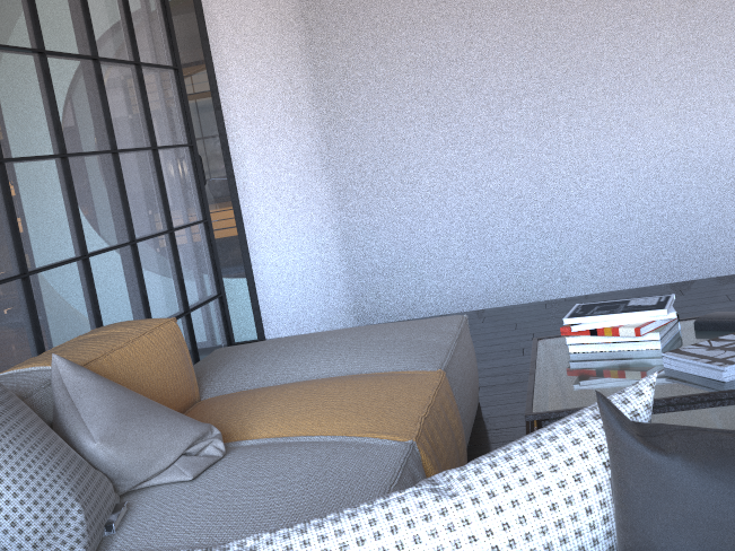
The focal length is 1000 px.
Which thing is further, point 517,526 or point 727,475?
point 517,526

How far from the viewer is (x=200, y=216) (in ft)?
16.1

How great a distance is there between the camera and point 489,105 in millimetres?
5608

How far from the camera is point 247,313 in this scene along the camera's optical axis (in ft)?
20.0

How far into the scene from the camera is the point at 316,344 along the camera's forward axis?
3.39m

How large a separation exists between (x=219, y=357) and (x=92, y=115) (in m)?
1.10

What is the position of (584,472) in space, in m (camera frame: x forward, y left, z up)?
(0.93, -0.20, -0.18)

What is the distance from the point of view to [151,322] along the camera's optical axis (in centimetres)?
299

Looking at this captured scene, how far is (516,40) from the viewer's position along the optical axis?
5.53 metres

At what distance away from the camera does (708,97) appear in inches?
212

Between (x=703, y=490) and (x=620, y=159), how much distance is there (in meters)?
4.90

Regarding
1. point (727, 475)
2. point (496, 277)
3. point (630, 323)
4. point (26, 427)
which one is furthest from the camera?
point (496, 277)

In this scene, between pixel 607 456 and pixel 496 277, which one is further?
pixel 496 277

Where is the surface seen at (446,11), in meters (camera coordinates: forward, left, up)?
(5.57, -0.44, 1.47)

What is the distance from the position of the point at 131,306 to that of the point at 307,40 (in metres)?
2.35

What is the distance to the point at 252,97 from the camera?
19.2 ft

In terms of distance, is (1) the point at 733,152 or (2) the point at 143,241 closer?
(2) the point at 143,241

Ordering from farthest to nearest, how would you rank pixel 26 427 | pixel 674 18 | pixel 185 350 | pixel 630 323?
pixel 674 18 > pixel 185 350 > pixel 630 323 > pixel 26 427

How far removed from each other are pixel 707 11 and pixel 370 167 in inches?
79.3

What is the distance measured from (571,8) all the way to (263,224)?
2144 millimetres

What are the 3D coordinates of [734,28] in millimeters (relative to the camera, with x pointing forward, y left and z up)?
(5313, -1956, 1315)

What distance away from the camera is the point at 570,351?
2.64m

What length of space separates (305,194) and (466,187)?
0.95m
